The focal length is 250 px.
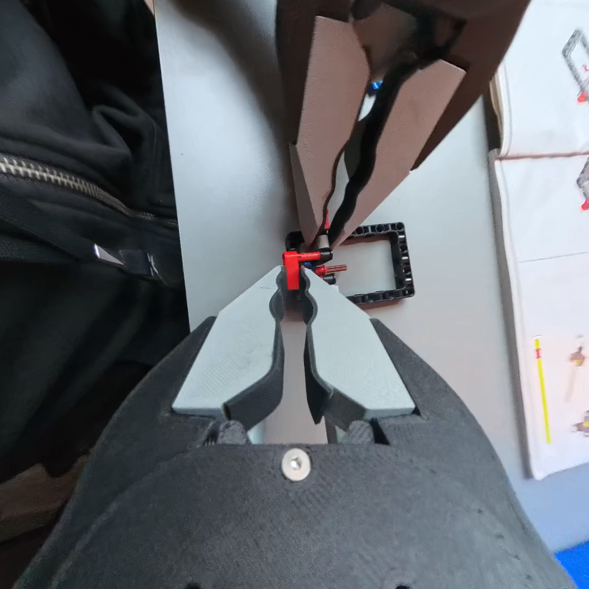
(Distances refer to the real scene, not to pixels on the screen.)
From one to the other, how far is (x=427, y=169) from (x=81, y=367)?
27.8cm

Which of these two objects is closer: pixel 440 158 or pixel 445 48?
pixel 445 48

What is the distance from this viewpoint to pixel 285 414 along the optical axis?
6.92 inches

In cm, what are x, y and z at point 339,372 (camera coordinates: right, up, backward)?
(1.3, -2.3, -7.4)

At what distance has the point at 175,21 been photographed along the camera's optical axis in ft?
0.52

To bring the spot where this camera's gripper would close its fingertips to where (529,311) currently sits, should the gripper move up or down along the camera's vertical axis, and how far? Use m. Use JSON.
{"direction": "down", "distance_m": 0.028}

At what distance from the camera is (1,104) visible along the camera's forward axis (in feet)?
0.38

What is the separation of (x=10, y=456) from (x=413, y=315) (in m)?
0.28

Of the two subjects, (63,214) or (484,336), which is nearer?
(63,214)

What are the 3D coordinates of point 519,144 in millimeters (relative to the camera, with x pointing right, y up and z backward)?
(175, 117, -192)

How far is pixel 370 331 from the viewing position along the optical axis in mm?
89

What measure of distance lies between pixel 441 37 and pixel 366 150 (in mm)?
44

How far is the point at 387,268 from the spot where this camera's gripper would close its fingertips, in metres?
0.08

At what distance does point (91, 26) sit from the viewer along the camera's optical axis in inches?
5.78

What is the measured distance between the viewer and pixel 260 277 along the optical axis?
0.564ft

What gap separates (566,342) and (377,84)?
259 millimetres

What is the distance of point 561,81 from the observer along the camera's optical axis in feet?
0.67

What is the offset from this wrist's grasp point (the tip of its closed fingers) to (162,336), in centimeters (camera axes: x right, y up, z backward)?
(-10.7, -4.8, -4.8)

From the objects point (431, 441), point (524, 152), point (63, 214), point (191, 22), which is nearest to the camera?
point (431, 441)

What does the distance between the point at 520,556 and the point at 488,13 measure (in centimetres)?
15.5

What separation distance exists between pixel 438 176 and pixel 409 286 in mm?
92

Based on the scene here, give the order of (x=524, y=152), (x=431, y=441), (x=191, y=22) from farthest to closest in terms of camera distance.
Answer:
1. (x=524, y=152)
2. (x=191, y=22)
3. (x=431, y=441)

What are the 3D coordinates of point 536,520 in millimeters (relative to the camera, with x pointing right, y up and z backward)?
(207, -193, -211)

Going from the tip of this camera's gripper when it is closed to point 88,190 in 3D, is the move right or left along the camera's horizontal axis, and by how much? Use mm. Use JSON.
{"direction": "left", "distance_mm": 112}

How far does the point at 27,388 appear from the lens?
12.6cm

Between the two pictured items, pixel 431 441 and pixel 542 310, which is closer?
pixel 431 441

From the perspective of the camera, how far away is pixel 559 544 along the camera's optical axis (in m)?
0.21
